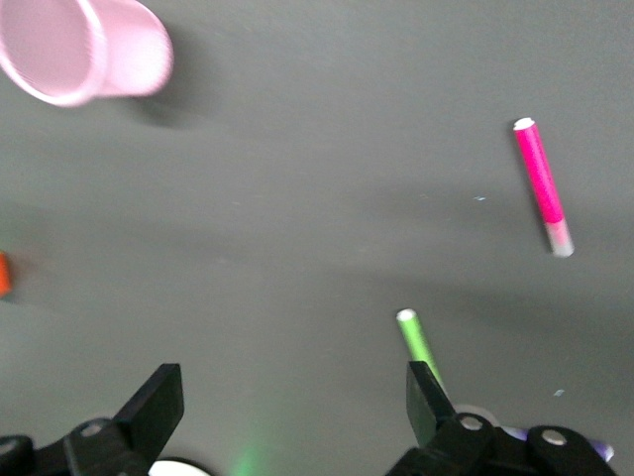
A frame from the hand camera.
I want to know the distance between the gripper fingertips and the pink cup. In meters, please. Roughly is fine. Answer in JSON. Answer: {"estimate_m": 0.37}
Which side of the fingers is the pink marker on, and how far over, in meters? Roughly is fine. Answer in JSON. Positive means left. Answer: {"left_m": -0.20}
Determine if the end effector, advanced 0.1 metres along its pointing direction, would still be short of the pink marker. Answer in JSON. Answer: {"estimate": true}
